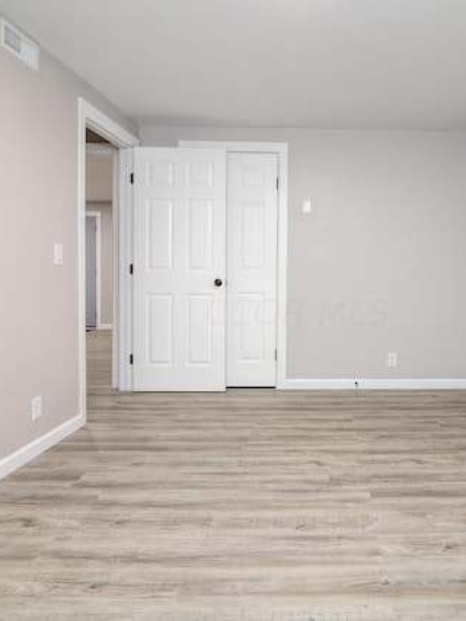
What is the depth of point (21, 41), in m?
2.60
